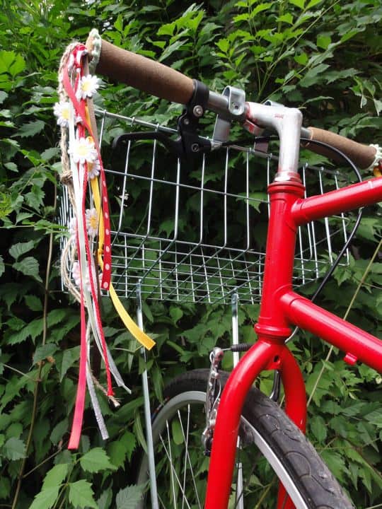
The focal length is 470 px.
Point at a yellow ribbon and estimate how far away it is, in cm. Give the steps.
Location: (112, 290)
Opposite edges: (90, 179), (147, 348)
Apparent size = sqrt((147 - 90)^2 + (348 - 179)^2) = 178 px
Actual size: about 20.6 cm
Distance from the camera = focal length * actual size / apparent size = 470 * 20.6 / 178 = 54.4 cm
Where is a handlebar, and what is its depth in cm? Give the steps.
Location: (217, 103)
Opposite edges: (85, 44), (374, 160)
Apparent size = sqrt((374 - 85)^2 + (160 - 44)^2) = 311 px
Actual size: about 35.1 cm
Distance from the camera = focal length * actual size / apparent size = 470 * 35.1 / 311 = 53.0 cm
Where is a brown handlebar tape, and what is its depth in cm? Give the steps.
Location: (143, 73)
Opposite edges: (86, 46), (191, 94)
Apparent size = sqrt((191 - 86)^2 + (94 - 46)^2) = 115 px
Actual size: about 12.9 cm
Distance from the camera = focal length * actual size / apparent size = 470 * 12.9 / 115 = 52.7 cm
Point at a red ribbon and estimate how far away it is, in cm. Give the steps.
Location: (107, 251)
Opposite edges: (76, 446), (82, 44)
Apparent size = sqrt((82 - 76)^2 + (446 - 44)^2) = 402 px
Actual size: about 43.3 cm
Distance from the camera = focal length * actual size / apparent size = 470 * 43.3 / 402 = 50.6 cm
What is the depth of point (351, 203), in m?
0.480
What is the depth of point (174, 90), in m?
0.535
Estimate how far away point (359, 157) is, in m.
0.662
